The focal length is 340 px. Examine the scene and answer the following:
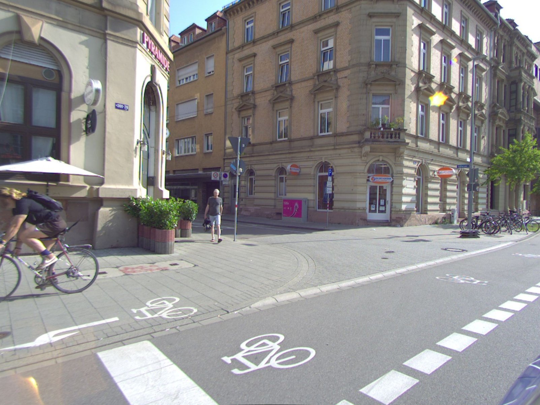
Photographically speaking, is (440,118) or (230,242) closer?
(230,242)

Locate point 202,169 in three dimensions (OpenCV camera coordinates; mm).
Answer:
(-5855, -2731, 29013)

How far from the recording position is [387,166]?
24.1m

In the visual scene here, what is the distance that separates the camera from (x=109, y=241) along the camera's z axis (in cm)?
900

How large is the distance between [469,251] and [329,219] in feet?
34.4

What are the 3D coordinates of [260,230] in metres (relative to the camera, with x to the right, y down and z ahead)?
(-0.48, 1.30, 16.15)

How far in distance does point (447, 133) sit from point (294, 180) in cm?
1104

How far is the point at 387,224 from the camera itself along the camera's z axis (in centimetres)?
1917

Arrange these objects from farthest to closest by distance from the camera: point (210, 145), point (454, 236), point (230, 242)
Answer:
point (210, 145)
point (454, 236)
point (230, 242)

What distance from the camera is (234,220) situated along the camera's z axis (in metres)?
22.7

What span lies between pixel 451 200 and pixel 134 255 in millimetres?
21689

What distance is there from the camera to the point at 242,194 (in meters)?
25.6

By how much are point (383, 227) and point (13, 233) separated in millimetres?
16520

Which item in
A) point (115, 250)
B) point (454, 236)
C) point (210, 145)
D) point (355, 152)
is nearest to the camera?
point (115, 250)

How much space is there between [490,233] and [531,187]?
25.1 m

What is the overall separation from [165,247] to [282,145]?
1562cm

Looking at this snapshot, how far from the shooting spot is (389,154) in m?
19.2

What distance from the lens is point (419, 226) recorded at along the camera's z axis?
61.3 feet

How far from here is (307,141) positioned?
21.7 metres

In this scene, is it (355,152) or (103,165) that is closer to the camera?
(103,165)

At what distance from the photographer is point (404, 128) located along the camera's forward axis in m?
18.3

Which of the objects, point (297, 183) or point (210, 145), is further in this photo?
point (210, 145)

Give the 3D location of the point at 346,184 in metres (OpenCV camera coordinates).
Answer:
(4.55, -1.04, 19.78)
